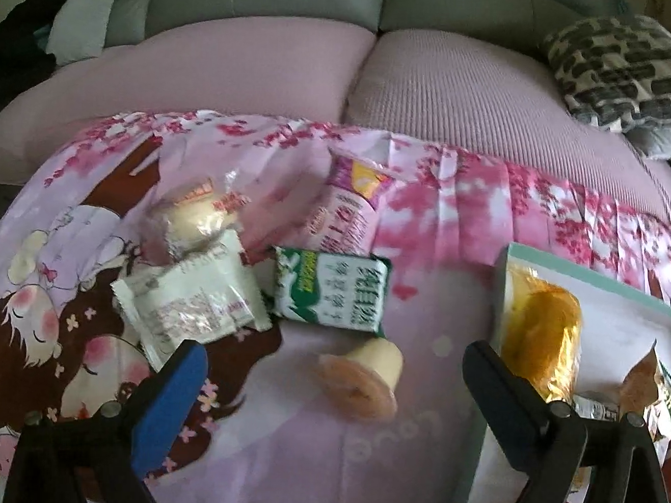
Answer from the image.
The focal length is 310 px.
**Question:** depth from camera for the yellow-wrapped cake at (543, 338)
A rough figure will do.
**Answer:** It's 14 centimeters away.

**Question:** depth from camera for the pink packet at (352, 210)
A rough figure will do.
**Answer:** It's 20 centimeters away.

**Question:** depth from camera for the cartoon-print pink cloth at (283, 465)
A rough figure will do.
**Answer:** It's 14 centimeters away.

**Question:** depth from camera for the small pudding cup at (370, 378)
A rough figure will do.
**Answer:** It's 14 centimeters away.

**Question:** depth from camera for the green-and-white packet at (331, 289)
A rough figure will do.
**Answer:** It's 17 centimeters away.

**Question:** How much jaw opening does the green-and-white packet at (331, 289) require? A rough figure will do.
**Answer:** Somewhere near 4 centimeters.

